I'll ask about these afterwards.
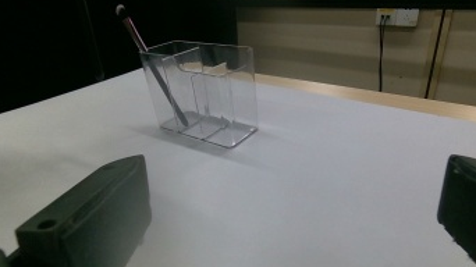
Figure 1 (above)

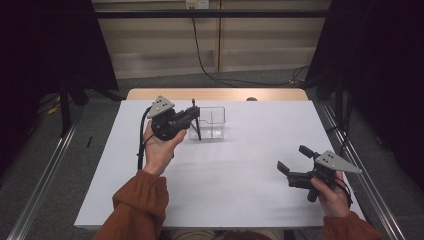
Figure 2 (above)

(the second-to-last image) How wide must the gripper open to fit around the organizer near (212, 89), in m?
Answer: Roughly 0.130 m.
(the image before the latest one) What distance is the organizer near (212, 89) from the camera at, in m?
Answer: I'd say 0.312 m.
